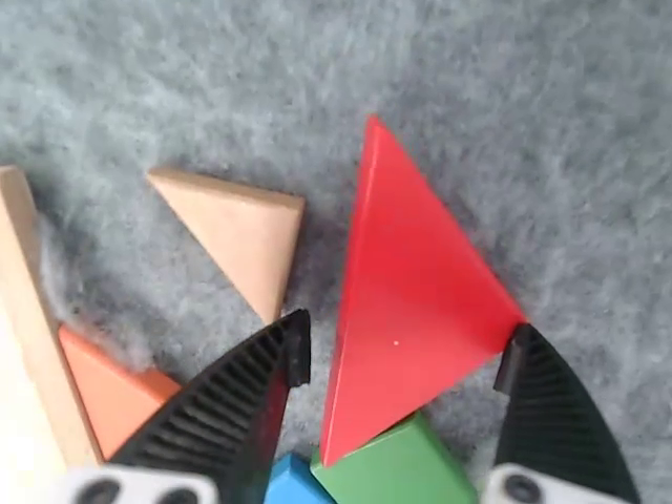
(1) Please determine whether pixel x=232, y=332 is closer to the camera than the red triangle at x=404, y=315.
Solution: No.
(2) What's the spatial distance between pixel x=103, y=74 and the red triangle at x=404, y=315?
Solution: 83 millimeters.
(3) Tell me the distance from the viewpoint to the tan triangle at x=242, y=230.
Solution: 106 millimeters.
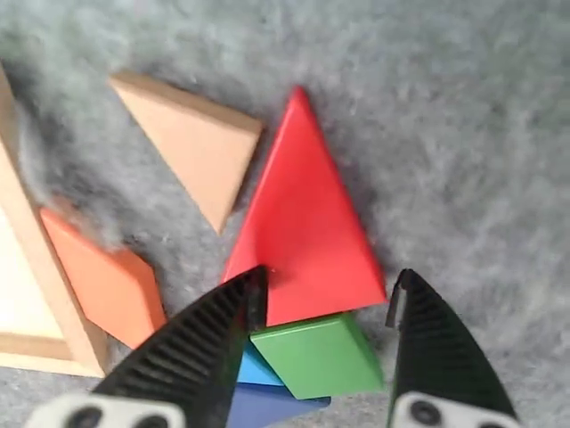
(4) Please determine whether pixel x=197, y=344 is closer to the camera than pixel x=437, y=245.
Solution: Yes.
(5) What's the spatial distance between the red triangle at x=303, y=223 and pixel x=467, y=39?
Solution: 55 millimeters.
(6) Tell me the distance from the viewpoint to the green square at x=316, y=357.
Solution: 137 millimeters.
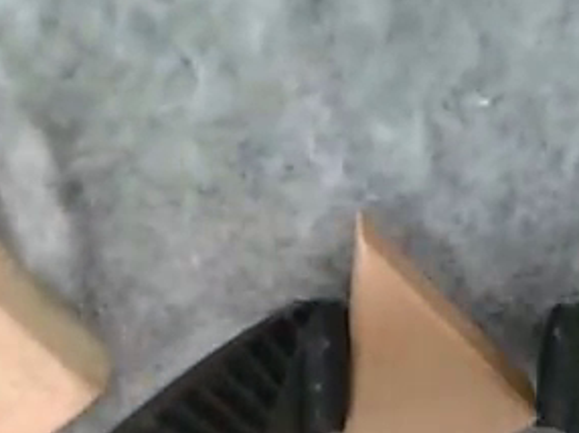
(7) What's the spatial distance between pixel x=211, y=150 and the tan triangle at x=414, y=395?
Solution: 39 millimeters.
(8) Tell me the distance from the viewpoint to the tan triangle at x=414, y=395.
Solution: 114 millimeters.
